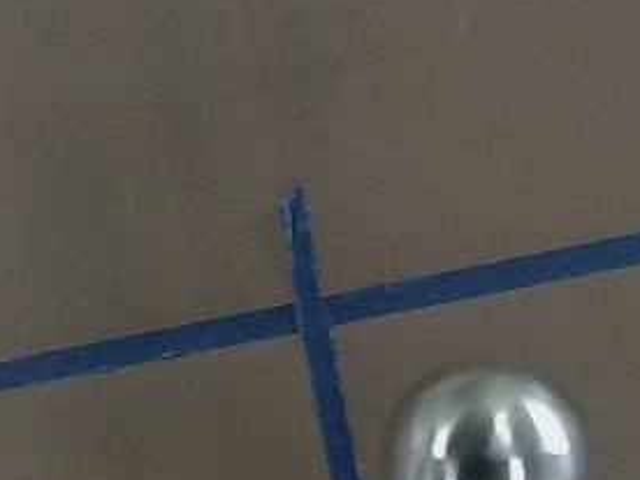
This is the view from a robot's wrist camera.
How far into the scene is the spot at [337, 70], counting from the camera (mm)? Tell me briefly. -> About 352 mm from the camera.
How far off is the spot at [52, 427] from whoever took this picture (mm)? Tell me briefly. -> Roughly 357 mm from the viewpoint.
Quick sanity check: the spot at [374, 112] more than 100 mm out from the camera? -> Yes.
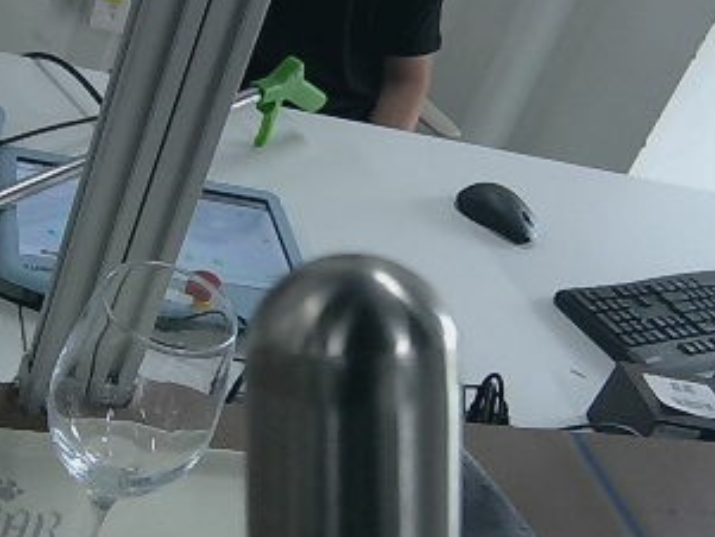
How far into the scene is the spot at [633, 428], counting from the camera (mm)? Tell me briefly. -> About 1047 mm from the camera.
How far off is the spot at [552, 519] from whoever took this picture (mm)? Tell me briefly. -> Roughly 779 mm from the viewpoint.
Quick sanity check: the spot at [447, 146] more than 900 mm out from the camera? -> Yes.
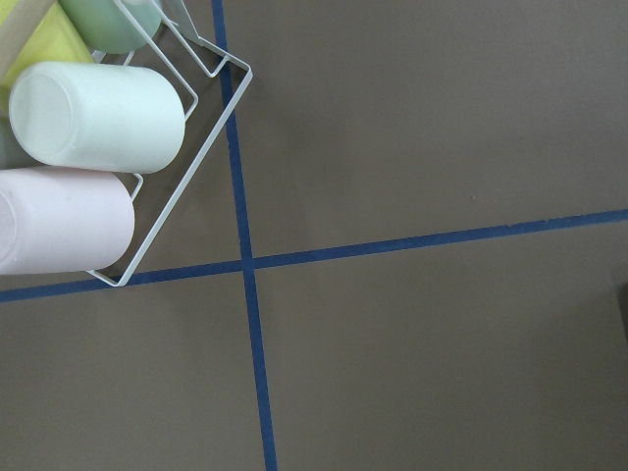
How far into the scene is the spot at [476, 194], counting from the camera (mm)? Tell me briefly. -> About 406 mm from the camera.
How far off is the spot at [418, 422] from whoever took this picture (mm)? Tell me briefly. -> Roughly 389 mm from the viewpoint.
Quick sanity check: the spot at [464, 32] more than 200 mm out from the camera? -> Yes.
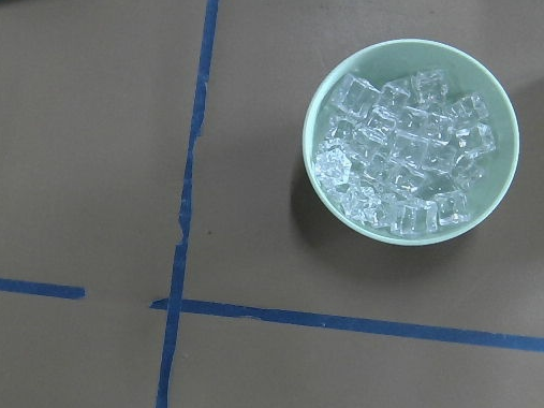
How far into the scene is the spot at [108, 256], counting from the camera (mm)? Tell me briefly. -> About 385 mm from the camera.
How far off is the spot at [314, 199] from whoever took this picture (mm)? Tell me briefly. -> Roughly 381 mm from the viewpoint.
Quick sanity check: the spot at [157, 318] more than 900 mm out from the camera? -> No.
